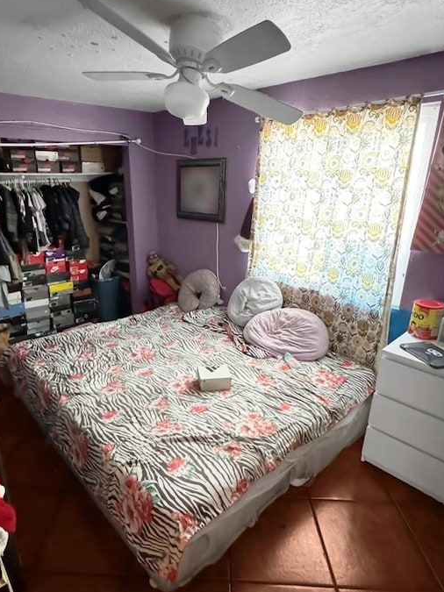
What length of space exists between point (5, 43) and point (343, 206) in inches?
81.2

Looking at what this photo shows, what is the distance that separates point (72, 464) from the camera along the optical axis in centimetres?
193

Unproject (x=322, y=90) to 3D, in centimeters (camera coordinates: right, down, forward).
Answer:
(65, -134, 255)

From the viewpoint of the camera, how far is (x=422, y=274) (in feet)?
7.59

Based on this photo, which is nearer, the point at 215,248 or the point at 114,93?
the point at 114,93

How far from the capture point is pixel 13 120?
2821 mm

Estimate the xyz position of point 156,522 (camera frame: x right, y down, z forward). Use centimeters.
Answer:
(-25, 88, 135)

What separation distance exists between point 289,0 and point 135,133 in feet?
8.06

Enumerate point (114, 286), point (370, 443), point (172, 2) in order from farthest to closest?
point (114, 286) > point (370, 443) > point (172, 2)

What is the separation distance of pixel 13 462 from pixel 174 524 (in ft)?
4.40

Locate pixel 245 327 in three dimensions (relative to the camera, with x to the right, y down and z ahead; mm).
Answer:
(173, 250, 2835)

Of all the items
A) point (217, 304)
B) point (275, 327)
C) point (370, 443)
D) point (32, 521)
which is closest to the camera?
point (32, 521)

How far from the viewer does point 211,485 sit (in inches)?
57.7

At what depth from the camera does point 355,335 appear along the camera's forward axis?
256cm

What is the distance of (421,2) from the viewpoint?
148 cm

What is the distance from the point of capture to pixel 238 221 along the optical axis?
324 centimetres

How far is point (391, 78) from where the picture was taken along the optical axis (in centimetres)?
226

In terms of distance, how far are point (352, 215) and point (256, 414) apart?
1.43 metres

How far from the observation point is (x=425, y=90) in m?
2.15

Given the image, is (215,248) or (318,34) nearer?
(318,34)

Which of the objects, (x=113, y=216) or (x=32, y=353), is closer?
(x=32, y=353)

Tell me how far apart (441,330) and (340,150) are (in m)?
1.27

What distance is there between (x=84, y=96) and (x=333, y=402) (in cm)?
286
